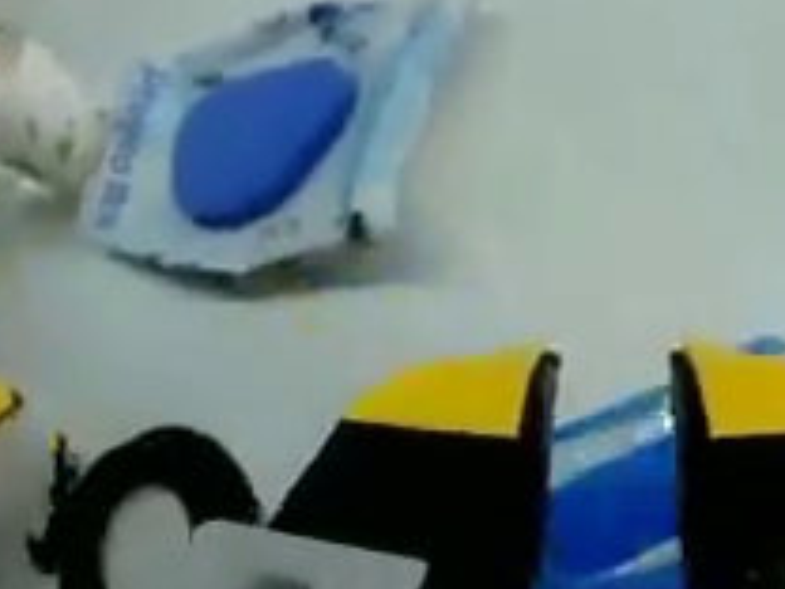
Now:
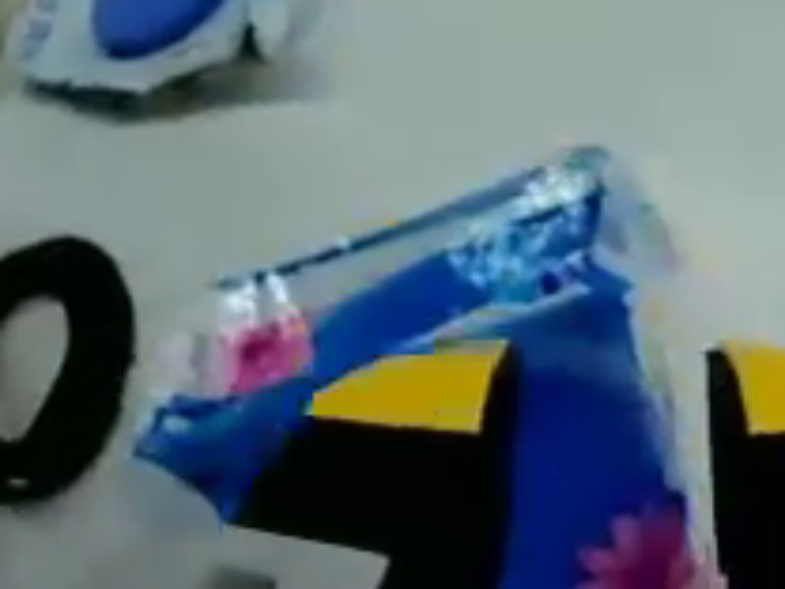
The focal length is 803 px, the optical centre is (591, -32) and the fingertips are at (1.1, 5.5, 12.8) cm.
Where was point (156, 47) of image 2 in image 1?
[248, 219]
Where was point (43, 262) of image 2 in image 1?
[150, 452]
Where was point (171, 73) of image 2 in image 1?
[270, 255]
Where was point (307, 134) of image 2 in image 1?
[431, 323]
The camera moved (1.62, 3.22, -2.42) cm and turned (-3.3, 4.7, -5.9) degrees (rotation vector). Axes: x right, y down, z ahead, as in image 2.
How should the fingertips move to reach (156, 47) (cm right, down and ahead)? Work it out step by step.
Same point in image 1: (248, 219)
Lens distortion: too large to triangulate
Estimated depth: about 28.7 cm
Right of the camera: about -17.4 cm
Down from the camera: about 3.2 cm
Offset = (right, down, depth) - fingertips = (-17.4, 3.2, 28.7) - (1.1, 5.5, 12.8) = (-18.5, -2.3, 15.9) cm
Between the fingers? no
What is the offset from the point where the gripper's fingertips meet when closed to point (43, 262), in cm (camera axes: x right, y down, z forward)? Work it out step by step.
Same point in image 1: (150, 452)
Lens distortion: too large to triangulate
Estimated depth: about 23.4 cm
Right of the camera: about -20.5 cm
Down from the camera: about 11.0 cm
Offset = (right, down, depth) - fingertips = (-20.5, 11.0, 23.4) - (1.1, 5.5, 12.8) = (-21.6, 5.5, 10.6) cm
Between the fingers? no
